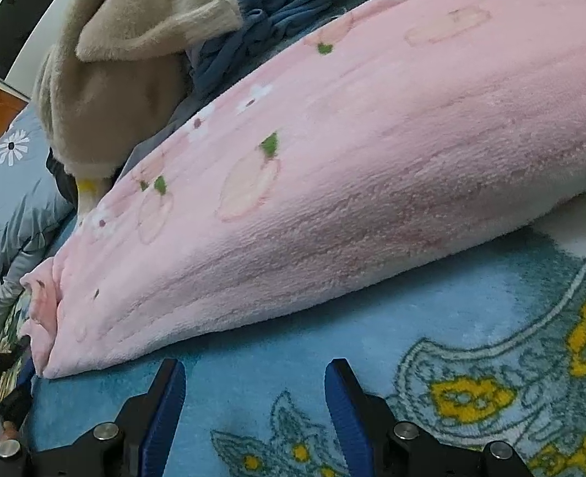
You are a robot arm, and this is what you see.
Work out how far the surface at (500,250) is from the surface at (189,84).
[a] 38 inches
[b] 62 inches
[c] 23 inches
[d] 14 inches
d
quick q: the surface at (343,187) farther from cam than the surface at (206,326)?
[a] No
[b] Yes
a
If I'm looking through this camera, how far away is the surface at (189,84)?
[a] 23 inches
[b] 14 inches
b
